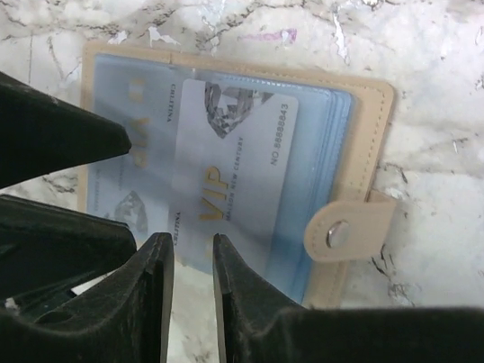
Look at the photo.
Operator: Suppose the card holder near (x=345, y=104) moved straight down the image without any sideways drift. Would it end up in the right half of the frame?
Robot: Yes.
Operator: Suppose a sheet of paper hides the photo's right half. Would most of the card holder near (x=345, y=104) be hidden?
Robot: Yes.
